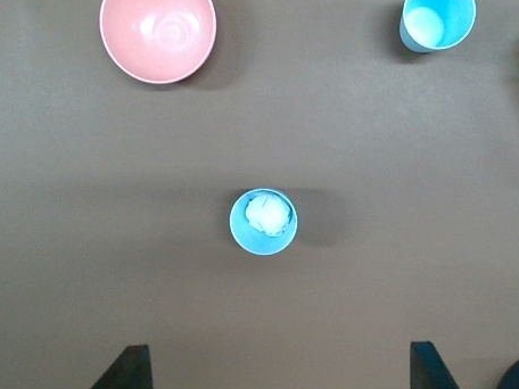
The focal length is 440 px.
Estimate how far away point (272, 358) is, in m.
0.606
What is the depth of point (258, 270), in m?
0.590
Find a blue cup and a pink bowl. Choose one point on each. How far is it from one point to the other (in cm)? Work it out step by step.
Blue cup: pixel (438, 13), depth: about 52.7 cm
Pink bowl: pixel (157, 22), depth: about 53.9 cm
Offset in the image plane: about 34.2 cm
Depth offset = 53.9 - 52.7 = 1.2 cm
Straight-line distance = sqrt(offset in the image plane^2 + depth offset^2) = sqrt(34.2^2 + 1.2^2) = 34.2 cm
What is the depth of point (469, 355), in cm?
59.7
